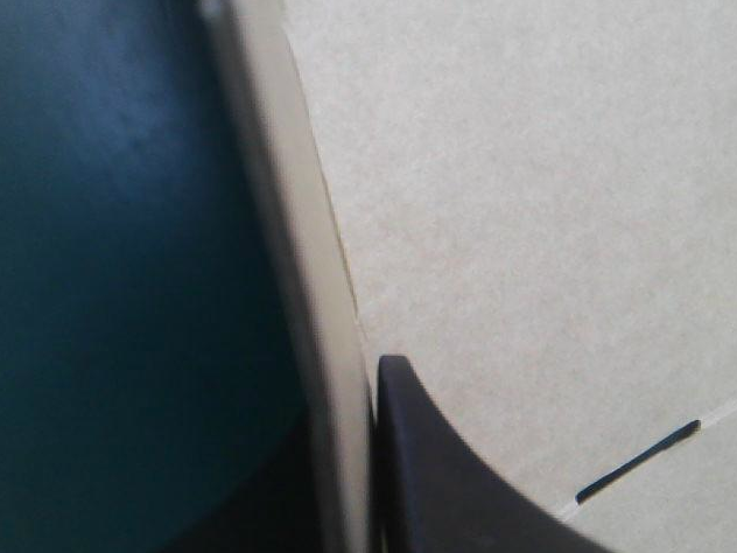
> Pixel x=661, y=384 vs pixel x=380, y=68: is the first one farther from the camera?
yep
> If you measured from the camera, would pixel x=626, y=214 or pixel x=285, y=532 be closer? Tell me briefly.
In the depth comparison of pixel x=626, y=214 and pixel x=285, y=532, the closer one is pixel x=285, y=532.
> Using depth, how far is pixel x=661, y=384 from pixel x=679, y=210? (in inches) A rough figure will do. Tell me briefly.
distance from pixel x=661, y=384 to pixel x=679, y=210 is roughly 3 in
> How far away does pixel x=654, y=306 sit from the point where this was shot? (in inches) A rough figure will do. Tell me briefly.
Looking through the camera, pixel x=654, y=306 is about 9 in away.
